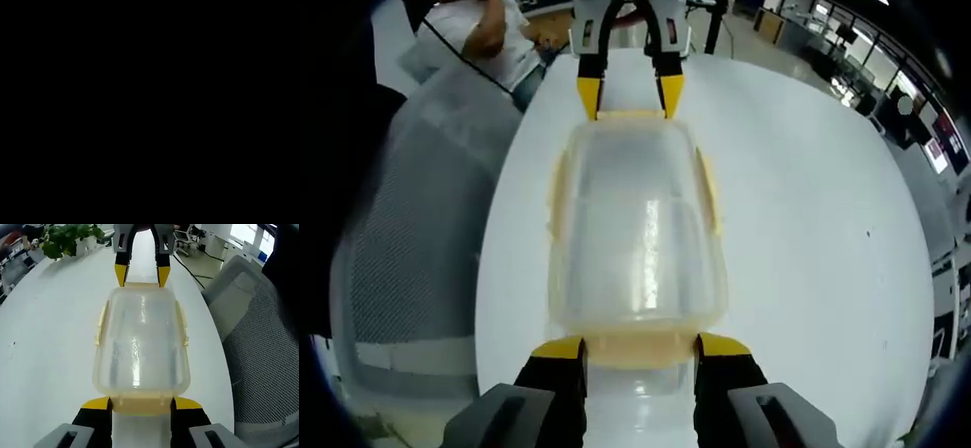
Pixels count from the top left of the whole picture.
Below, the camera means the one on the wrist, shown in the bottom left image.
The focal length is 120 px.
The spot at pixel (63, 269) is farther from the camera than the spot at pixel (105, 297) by 137mm.
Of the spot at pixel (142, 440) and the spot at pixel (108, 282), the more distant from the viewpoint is the spot at pixel (108, 282).
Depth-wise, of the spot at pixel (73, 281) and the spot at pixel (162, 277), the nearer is the spot at pixel (162, 277).
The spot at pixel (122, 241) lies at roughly 154mm from the camera.
